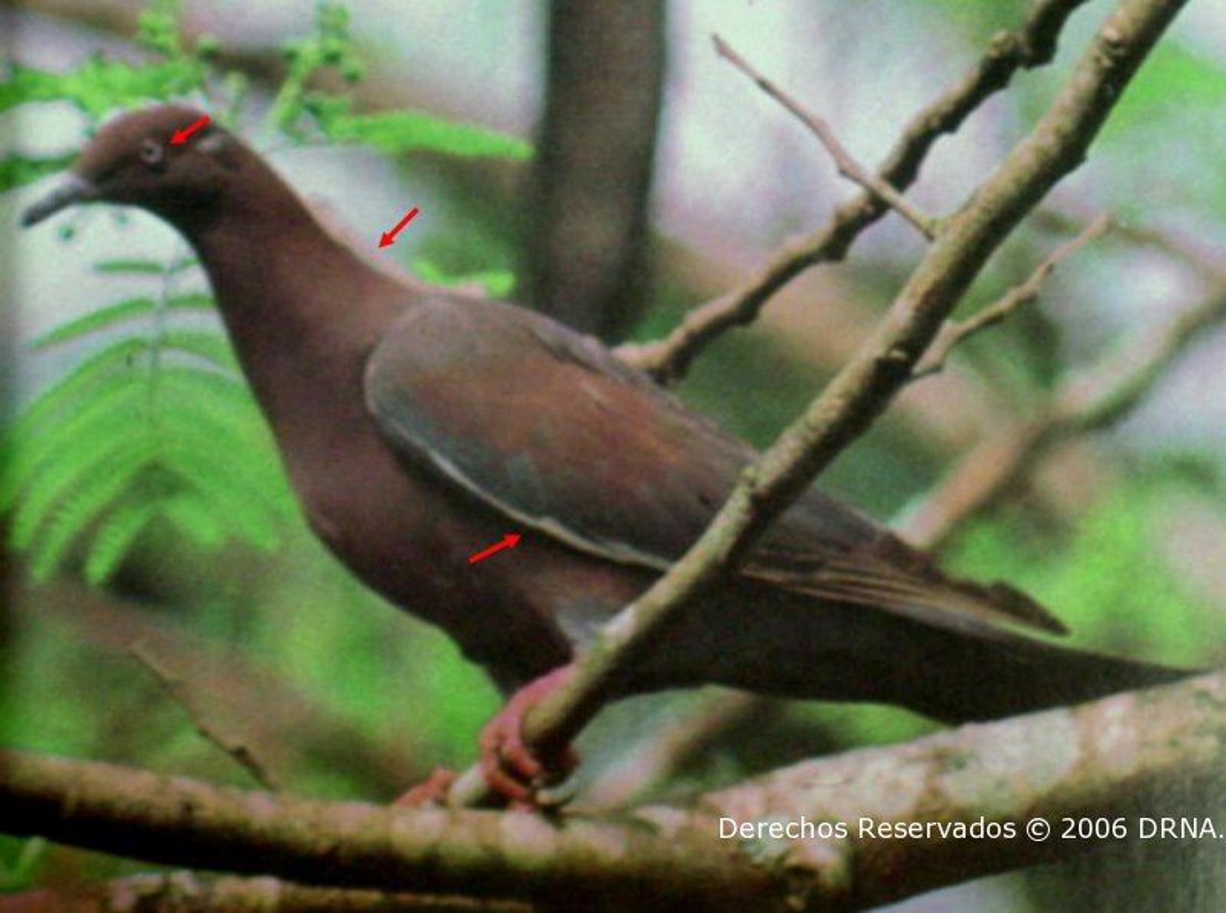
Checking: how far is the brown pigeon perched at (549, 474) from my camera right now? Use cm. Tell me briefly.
About 84.7 cm.
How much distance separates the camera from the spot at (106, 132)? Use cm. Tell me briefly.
The depth is 83.8 cm.
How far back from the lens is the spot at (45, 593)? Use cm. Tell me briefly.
The camera is 88.6 cm from the spot at (45, 593).
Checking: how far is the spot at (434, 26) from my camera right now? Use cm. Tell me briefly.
About 89.1 cm.
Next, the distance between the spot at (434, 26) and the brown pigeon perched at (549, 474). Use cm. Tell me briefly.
Straight line: 15.0 cm.
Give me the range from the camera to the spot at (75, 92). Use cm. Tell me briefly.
About 85.0 cm.
